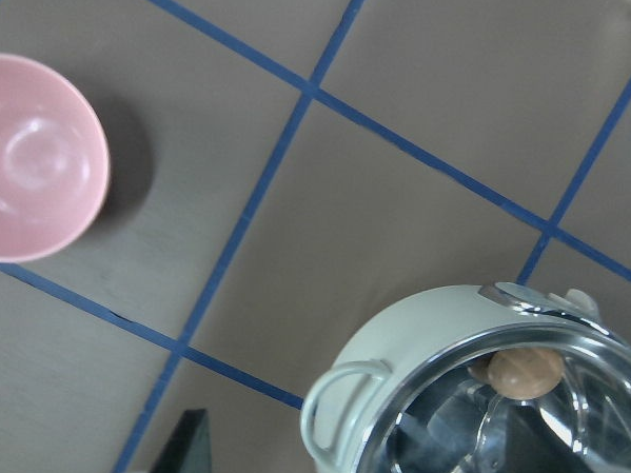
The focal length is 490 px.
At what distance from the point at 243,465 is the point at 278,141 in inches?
10.92

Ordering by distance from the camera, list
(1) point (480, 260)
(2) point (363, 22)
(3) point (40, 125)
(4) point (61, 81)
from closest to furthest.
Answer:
(4) point (61, 81) < (3) point (40, 125) < (2) point (363, 22) < (1) point (480, 260)

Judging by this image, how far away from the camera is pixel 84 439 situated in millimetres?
400

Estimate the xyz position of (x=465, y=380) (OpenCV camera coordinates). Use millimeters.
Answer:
(121, 116, 391)

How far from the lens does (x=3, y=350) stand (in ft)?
1.27

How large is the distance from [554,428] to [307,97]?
13.27 inches

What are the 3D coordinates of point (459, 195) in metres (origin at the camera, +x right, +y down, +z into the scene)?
(0.125, -0.036, 0.423)

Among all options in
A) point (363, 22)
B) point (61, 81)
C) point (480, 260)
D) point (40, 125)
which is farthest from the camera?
point (480, 260)

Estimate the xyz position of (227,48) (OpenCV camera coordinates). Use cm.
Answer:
(-7.1, -15.0, 39.2)

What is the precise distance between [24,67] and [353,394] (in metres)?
0.31

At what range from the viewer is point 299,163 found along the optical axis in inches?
15.96

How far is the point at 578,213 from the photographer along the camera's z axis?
437mm

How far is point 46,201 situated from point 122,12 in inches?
6.23

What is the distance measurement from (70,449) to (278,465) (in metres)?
0.17

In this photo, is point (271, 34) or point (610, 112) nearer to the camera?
point (271, 34)

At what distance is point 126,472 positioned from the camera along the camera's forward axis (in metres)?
0.41

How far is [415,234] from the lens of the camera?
0.42 m

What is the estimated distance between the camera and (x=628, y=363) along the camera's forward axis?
1.032 feet

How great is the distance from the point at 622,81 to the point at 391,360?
1.100ft

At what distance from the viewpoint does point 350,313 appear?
1.375 ft

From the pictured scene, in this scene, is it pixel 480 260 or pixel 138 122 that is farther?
pixel 480 260

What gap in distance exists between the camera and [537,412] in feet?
1.28

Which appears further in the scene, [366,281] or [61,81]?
[366,281]
